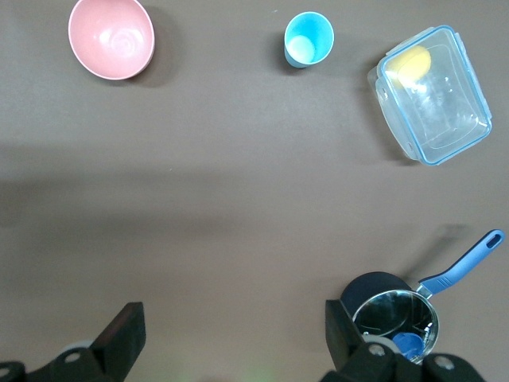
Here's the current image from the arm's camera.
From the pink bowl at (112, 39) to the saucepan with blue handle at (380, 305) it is 27.2 in.
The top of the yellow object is 2.7 in above the table.
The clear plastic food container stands 3.2 in high.
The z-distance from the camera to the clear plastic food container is 20.3 in.
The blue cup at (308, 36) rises 2.6 in from the table.
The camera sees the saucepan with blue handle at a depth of 23.6 in.
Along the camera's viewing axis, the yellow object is 19.7 in out.
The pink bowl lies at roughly 20.6 in from the camera.
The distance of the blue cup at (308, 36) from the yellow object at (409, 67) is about 6.9 in.
